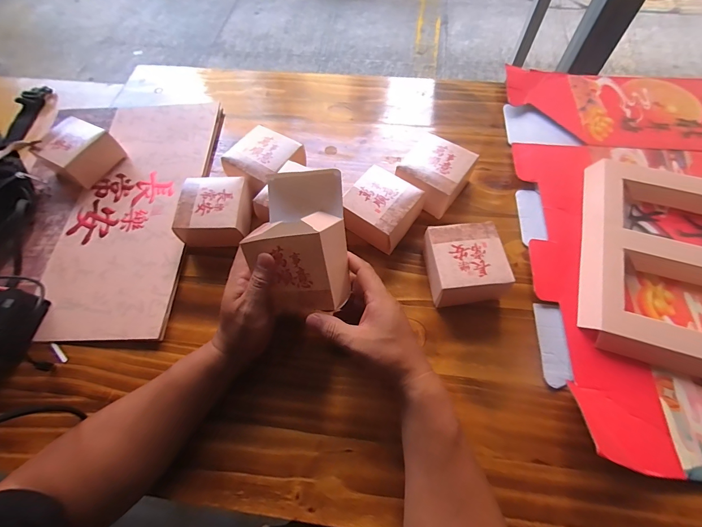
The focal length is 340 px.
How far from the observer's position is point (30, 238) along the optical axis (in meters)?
0.509

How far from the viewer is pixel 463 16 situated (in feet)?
7.401

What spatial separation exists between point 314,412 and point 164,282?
10.26 inches

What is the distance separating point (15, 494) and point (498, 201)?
24.36 inches

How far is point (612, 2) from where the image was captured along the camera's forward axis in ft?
2.592

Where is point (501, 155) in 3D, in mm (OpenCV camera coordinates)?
(240, -173, 544)

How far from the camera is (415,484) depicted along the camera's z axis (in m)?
0.303

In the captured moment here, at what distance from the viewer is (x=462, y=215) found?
19.54 inches

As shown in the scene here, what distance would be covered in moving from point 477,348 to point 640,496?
0.664 ft

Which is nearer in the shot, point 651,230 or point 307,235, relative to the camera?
point 307,235

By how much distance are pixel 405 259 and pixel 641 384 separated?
0.982 ft

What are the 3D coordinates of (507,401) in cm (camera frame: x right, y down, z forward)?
(17.7, 15.6, 38.5)

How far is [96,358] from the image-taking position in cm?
42.4

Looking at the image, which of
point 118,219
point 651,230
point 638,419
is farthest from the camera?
point 118,219

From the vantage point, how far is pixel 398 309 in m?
0.342

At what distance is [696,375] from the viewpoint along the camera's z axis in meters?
0.377

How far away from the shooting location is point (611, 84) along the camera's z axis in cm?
60.8

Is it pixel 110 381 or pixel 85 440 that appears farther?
pixel 110 381

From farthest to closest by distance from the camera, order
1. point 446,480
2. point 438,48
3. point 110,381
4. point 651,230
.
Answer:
point 438,48 > point 651,230 > point 110,381 > point 446,480

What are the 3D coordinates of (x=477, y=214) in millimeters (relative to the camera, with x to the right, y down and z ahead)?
(185, -72, 497)

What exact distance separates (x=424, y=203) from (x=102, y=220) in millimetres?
486

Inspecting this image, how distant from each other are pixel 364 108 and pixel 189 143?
313 mm
